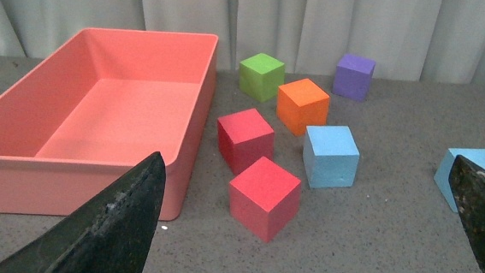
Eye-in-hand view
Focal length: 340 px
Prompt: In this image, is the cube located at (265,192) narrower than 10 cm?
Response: yes

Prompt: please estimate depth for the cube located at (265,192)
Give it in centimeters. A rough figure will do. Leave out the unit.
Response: 38

